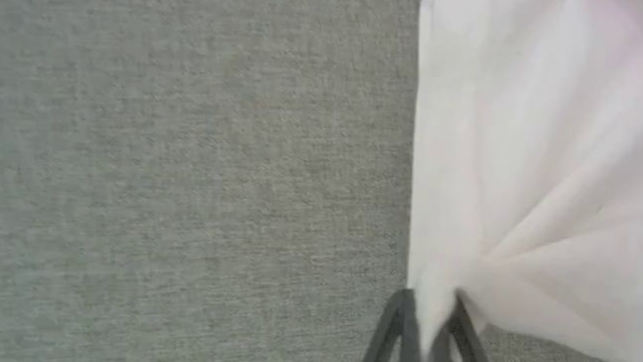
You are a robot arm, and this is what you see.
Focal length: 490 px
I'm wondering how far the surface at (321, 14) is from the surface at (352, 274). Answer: 7.5 cm
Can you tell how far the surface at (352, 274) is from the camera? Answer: 13.7 cm
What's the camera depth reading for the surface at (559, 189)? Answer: 12.3 cm
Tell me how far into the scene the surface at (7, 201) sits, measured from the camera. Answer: 13.8 cm
